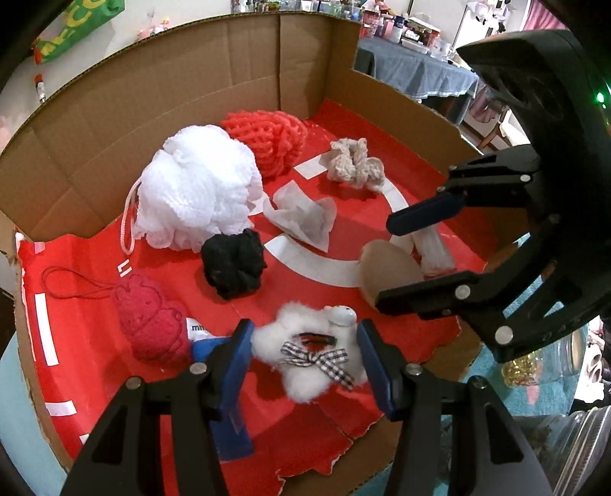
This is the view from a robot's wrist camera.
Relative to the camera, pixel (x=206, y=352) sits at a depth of 11.3 cm.
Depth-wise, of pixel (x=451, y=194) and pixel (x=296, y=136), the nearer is pixel (x=451, y=194).
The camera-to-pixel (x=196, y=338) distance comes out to 12.0 cm.
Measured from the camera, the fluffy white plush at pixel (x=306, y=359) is 10.5 cm away.
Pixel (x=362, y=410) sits 11.7 cm from the camera.
